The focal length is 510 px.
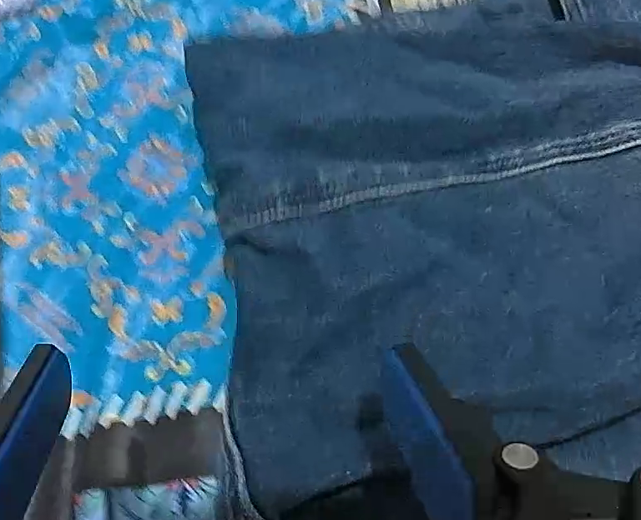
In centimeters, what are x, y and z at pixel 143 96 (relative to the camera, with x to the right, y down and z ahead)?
(-9.4, -8.9, 25.5)

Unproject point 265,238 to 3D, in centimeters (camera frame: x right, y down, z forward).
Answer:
(-2.1, -0.8, 19.4)

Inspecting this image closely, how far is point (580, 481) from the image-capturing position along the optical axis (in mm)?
75

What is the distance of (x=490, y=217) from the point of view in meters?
0.191

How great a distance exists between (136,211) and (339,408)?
0.147 meters

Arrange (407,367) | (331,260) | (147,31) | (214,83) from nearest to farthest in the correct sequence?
(407,367)
(331,260)
(214,83)
(147,31)

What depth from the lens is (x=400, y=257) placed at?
184 mm

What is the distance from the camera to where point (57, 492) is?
18.5 cm

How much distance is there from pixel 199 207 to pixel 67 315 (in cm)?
8.4

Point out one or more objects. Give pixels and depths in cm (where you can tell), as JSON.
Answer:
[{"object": "patchwork bedspread", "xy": [99, 183], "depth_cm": 24.5}, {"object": "blue denim jacket", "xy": [517, 200]}]

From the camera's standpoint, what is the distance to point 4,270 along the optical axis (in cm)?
22.4

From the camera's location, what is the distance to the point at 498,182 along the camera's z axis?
0.198m

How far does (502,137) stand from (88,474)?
225 millimetres

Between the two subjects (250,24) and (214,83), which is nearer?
(214,83)

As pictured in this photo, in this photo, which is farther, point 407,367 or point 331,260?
point 331,260

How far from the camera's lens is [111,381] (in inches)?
8.20

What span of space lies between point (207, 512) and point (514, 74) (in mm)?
228

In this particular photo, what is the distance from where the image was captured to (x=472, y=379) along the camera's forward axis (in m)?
0.160
